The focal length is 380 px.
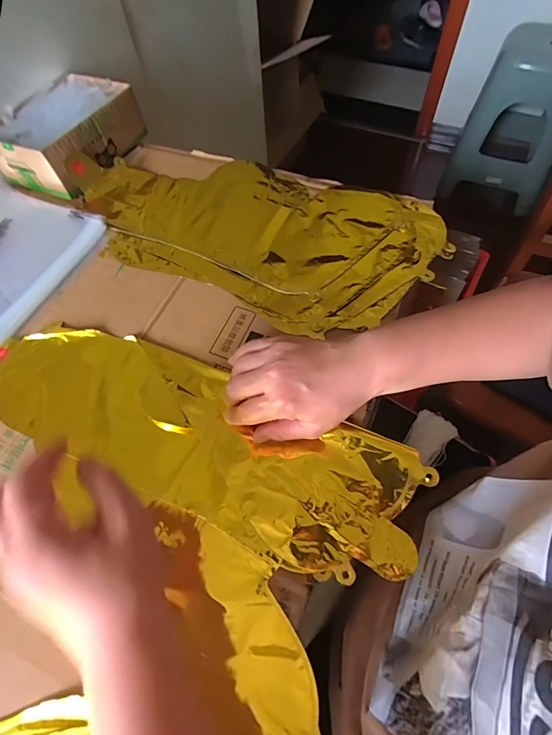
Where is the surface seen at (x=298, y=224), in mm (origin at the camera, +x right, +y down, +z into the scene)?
(29, -183, 474)

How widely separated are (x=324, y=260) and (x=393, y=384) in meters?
0.199

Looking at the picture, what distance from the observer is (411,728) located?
248 mm

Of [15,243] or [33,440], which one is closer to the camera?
[33,440]

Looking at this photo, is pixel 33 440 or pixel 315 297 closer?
pixel 33 440

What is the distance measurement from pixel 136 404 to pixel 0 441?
0.129 metres

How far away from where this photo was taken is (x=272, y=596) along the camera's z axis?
29.6 centimetres

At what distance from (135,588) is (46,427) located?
210 millimetres

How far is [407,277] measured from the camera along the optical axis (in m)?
0.430

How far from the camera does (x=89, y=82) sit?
0.546 metres

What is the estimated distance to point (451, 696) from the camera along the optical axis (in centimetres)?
21.8

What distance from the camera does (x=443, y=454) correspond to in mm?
512

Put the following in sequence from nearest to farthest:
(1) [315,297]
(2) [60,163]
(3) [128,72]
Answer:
(1) [315,297], (2) [60,163], (3) [128,72]

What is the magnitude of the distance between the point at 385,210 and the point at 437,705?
475 mm

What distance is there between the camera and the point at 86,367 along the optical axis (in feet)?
1.272

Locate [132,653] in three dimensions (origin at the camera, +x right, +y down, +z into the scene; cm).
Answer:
(-7.6, 15.0, 20.7)

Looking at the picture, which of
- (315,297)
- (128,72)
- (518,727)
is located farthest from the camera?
(128,72)

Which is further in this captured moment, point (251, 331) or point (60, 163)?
point (60, 163)

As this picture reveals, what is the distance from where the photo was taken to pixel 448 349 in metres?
0.307

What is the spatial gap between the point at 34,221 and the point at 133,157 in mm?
176

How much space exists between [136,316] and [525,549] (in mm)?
397

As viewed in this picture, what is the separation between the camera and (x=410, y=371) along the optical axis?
30.7cm

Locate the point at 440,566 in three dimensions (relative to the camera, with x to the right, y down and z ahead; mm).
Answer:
(142, 172, 336)
